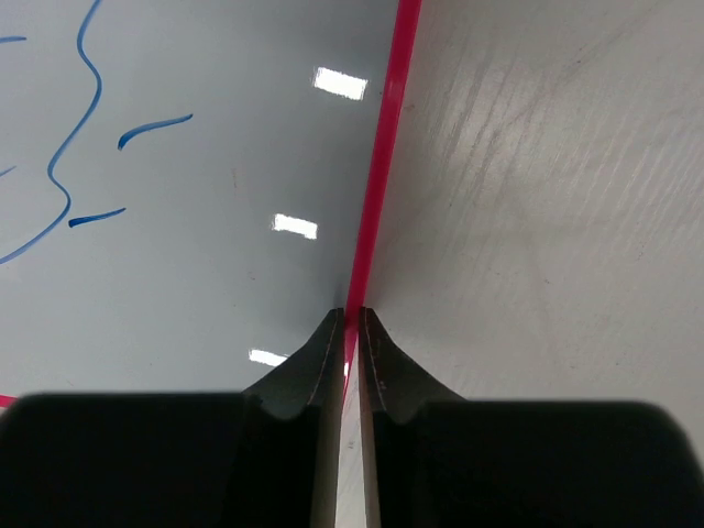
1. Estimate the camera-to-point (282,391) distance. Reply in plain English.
It's roughly 8.0 cm from the lens.
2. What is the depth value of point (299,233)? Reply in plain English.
Around 14.4 cm.
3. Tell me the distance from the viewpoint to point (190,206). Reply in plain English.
The camera is 14.3 cm from point (190,206).
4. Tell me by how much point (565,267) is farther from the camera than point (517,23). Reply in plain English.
I'd say 2.8 cm.
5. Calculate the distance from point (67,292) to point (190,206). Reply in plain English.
~6.5 cm
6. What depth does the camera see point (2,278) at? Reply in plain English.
It's roughly 16.2 cm from the lens.
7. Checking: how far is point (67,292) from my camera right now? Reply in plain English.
That's 16.2 cm.
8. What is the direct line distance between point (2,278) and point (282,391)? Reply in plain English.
Close to 14.6 cm.
